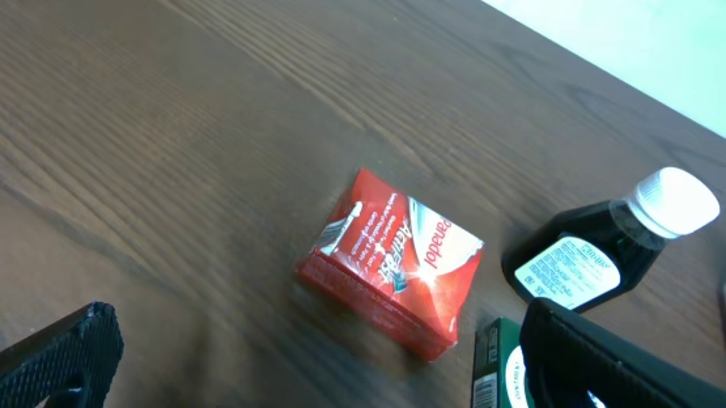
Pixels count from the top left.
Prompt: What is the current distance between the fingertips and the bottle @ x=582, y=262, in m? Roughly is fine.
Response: 0.20

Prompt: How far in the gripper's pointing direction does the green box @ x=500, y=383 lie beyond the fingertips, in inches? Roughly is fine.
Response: 3

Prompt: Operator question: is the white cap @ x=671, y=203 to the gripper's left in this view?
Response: Nope.

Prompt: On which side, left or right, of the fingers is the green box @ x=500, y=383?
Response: right

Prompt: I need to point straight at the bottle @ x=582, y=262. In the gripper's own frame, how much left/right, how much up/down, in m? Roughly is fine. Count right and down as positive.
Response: (0.15, 0.07)

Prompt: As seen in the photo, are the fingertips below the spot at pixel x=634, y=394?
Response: Nope.

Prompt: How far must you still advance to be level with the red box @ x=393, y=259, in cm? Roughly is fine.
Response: 11

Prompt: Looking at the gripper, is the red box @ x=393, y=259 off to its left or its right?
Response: right

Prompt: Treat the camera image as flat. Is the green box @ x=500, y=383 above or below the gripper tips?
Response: Below.

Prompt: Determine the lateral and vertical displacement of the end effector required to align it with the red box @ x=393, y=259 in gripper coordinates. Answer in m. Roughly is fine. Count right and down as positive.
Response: (0.04, 0.06)

